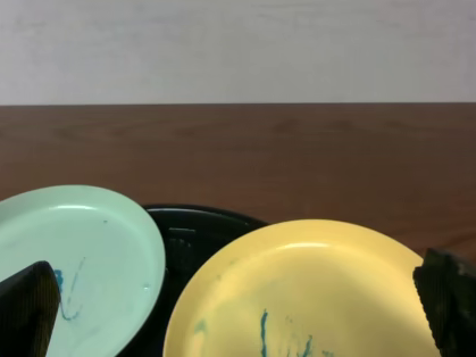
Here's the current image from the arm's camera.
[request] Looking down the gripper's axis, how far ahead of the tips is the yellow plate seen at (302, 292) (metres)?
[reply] 0.128m
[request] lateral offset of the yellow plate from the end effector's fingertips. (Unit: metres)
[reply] Right by 0.054m
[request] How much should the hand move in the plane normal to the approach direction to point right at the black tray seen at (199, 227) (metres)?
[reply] Left by 0.028m, down by 0.143m
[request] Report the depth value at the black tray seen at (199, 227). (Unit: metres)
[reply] 0.353m
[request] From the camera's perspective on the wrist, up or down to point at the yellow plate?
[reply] Down
